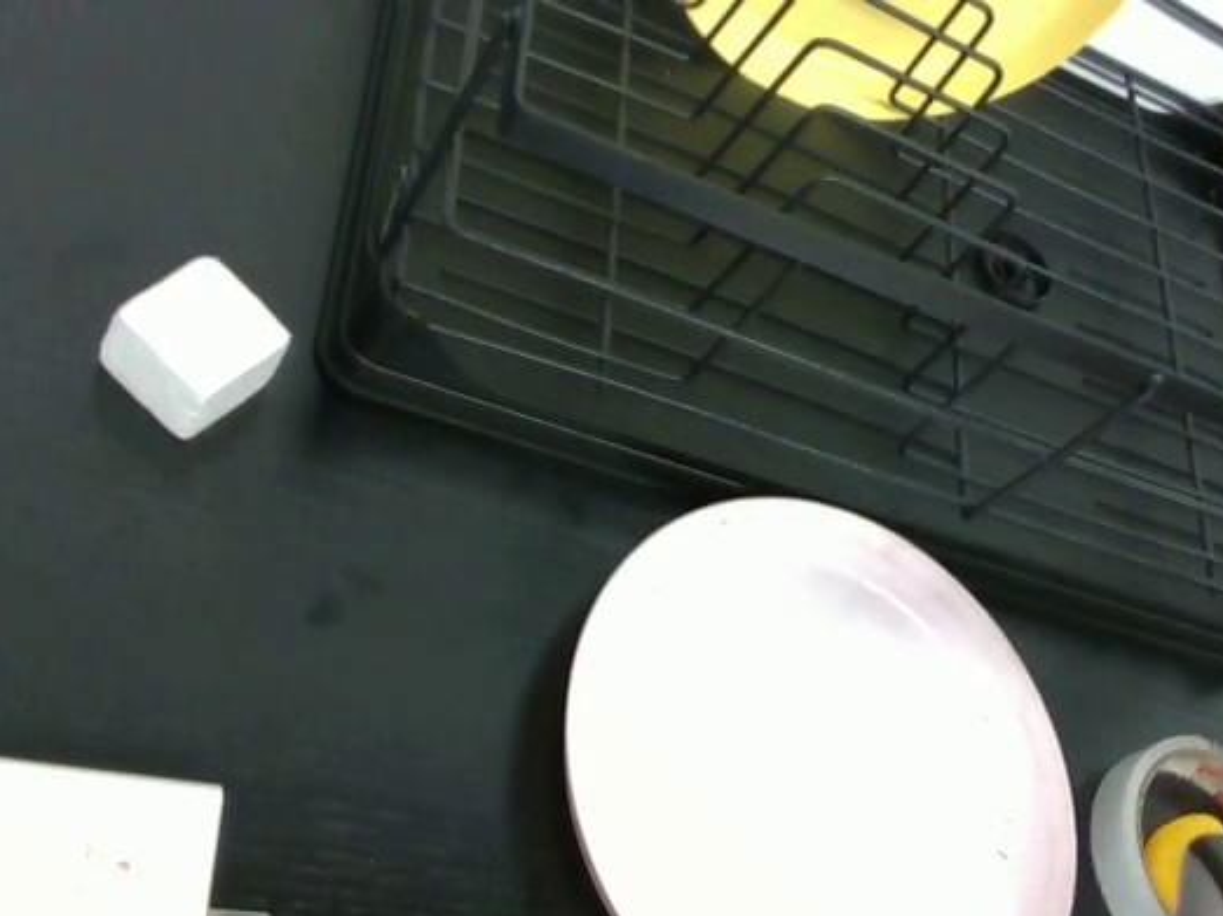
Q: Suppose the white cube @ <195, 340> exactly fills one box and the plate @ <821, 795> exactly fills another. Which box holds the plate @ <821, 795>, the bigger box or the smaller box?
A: The bigger box
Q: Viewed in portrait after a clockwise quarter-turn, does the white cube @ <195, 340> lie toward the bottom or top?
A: Top
